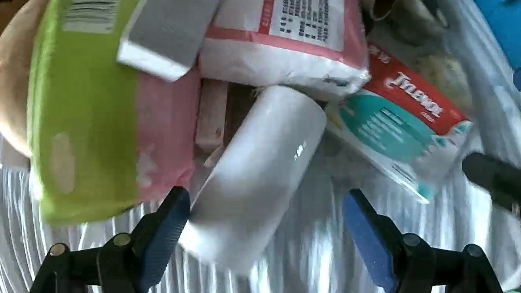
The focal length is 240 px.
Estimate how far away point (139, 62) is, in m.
0.094
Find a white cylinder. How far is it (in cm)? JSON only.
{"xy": [240, 207], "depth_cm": 10.3}
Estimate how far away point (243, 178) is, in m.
0.107
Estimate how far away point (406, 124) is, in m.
0.144
